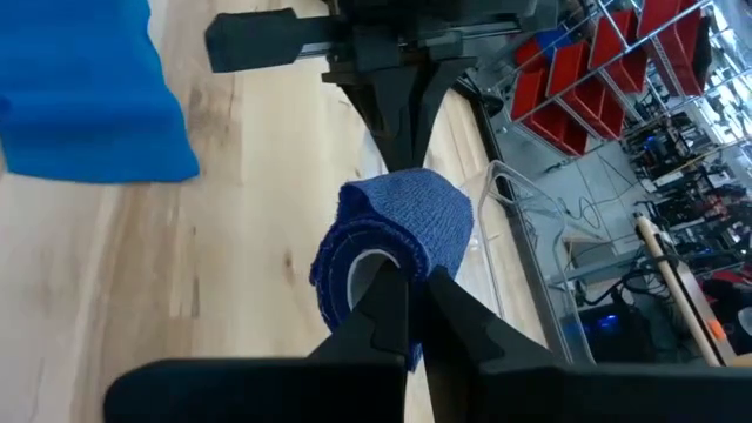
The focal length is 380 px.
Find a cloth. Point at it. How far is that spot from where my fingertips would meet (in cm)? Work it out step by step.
Where the fingertips would meet: pixel (415, 277), depth ≈ 10.9 cm
Cloth: pixel (403, 212), depth ≈ 10.7 cm
Forward = object depth − fingertip depth = 10.7 − 10.9 = -0.2 cm
Right of the fingertips ≈ -0.3 cm
Down from the fingertips ≈ -1.9 cm
Straight-line distance = √(forward² + right² + down²) = √((-0.2)² + (-0.3)² + (-1.9)²) = 1.9 cm
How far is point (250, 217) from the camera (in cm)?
29.4
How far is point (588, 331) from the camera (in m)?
2.37
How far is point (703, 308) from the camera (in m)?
1.86
